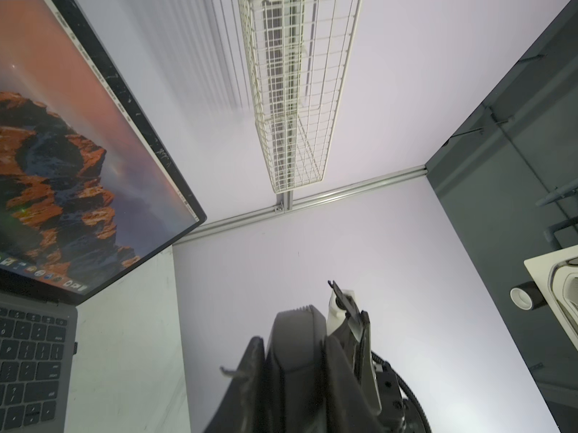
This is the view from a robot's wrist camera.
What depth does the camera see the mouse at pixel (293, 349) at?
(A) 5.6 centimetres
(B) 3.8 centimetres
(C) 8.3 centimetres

C

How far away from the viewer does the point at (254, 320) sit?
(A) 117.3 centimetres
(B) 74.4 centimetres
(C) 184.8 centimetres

B

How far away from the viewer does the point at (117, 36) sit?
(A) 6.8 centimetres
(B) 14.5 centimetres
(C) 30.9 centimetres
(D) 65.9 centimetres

C

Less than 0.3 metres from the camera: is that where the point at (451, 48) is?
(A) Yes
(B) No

B

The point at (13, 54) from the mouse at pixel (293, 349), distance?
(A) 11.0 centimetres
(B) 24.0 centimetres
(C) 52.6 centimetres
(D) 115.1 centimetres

B

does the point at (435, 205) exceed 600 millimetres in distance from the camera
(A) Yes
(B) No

A

